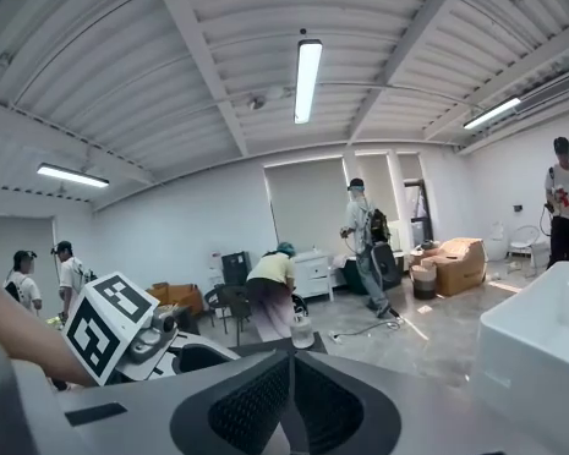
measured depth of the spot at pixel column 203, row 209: 3.29 m
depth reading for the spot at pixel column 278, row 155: 3.47 m
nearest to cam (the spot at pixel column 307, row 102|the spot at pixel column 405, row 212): The spot at pixel column 307, row 102
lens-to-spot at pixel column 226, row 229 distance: 3.27 m
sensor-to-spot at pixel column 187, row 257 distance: 3.19 m
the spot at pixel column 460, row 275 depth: 1.81 m
